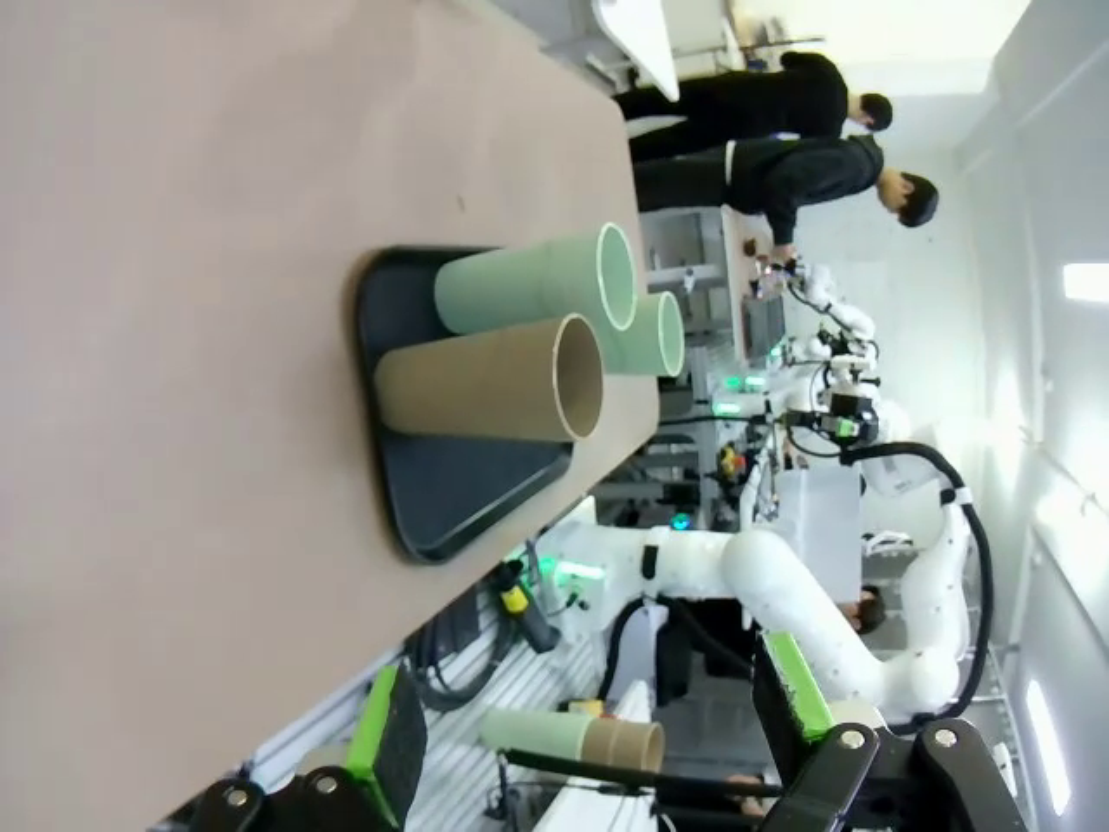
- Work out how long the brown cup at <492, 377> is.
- 16.6cm
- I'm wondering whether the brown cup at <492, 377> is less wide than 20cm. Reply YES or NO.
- YES
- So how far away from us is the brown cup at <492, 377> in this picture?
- 40.8cm
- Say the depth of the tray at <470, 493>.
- 58.4cm
